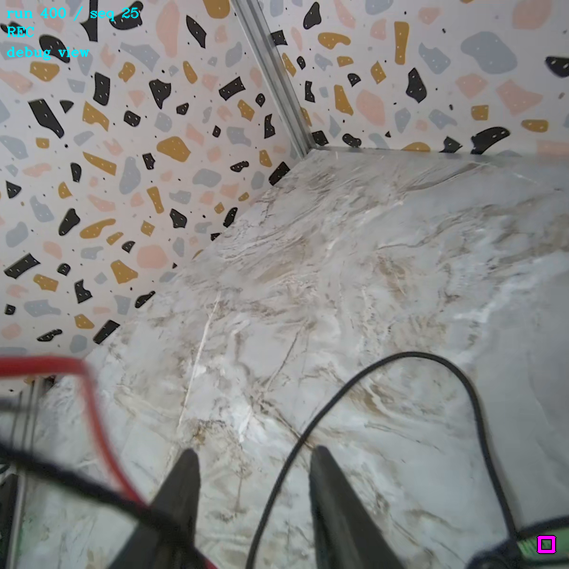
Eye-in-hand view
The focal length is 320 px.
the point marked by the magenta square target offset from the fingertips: 15.9cm to the right / 10.9cm down / 3.1cm forward.
